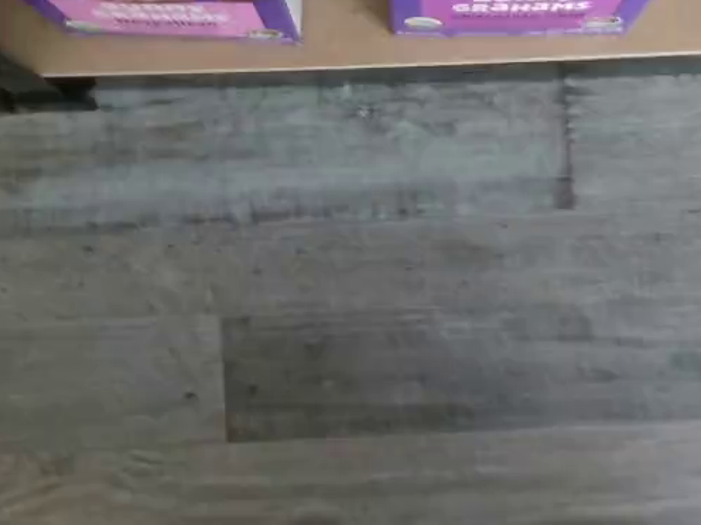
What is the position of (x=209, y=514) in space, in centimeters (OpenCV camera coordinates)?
(-9.2, 16.5, 56.7)

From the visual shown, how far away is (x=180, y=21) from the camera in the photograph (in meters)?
0.466

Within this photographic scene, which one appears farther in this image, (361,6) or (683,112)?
(683,112)

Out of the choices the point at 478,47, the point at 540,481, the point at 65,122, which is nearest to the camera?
the point at 478,47

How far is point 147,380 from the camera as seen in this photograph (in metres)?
0.576

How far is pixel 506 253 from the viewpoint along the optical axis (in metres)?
0.563

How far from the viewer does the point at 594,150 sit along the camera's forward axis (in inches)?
22.21

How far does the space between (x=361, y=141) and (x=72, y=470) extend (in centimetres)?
29.0

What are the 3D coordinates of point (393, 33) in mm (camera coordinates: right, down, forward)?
(26, -137, 507)

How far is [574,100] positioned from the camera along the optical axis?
1.861 ft

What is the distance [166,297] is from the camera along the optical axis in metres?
0.578

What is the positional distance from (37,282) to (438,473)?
0.296 metres

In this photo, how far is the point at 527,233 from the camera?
0.563 metres

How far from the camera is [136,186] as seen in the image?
1.918 feet

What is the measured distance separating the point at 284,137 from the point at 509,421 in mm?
241

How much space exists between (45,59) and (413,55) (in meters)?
0.220

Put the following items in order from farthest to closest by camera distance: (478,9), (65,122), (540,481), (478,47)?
1. (65,122)
2. (540,481)
3. (478,47)
4. (478,9)

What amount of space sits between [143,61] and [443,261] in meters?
0.227

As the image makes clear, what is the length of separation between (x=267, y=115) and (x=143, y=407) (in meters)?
0.213

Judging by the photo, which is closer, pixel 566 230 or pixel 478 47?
pixel 478 47

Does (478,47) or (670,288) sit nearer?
(478,47)

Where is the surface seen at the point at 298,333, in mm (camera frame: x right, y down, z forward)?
(-34, 48, 570)

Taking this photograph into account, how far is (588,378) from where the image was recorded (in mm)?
554
